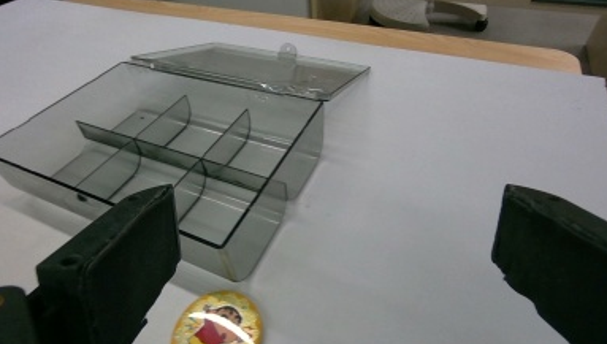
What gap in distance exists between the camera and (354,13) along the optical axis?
1.896 m

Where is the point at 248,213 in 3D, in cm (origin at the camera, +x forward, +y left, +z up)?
(16.5, 2.6, -2.0)

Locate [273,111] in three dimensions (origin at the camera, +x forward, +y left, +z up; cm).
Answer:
(25.0, 2.2, 4.4)

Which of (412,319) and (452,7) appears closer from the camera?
(412,319)

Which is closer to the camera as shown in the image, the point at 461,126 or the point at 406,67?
the point at 461,126

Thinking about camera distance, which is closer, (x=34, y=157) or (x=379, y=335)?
(x=379, y=335)

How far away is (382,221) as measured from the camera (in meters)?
0.211

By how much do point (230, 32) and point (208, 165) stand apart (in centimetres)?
26.1

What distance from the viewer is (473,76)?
32.2cm

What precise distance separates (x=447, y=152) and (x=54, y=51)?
1.510ft

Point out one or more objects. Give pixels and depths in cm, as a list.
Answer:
- box (165, 167): 24.7 cm
- badge (214, 332): 16.5 cm

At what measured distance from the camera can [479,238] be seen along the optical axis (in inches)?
7.82

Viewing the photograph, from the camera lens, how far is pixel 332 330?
16.7 cm

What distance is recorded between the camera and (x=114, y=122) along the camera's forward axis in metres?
0.292

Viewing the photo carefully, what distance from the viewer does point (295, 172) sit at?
0.213m

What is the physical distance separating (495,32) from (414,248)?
6.338ft

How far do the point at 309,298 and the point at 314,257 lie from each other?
24 mm

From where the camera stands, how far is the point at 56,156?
9.97 inches
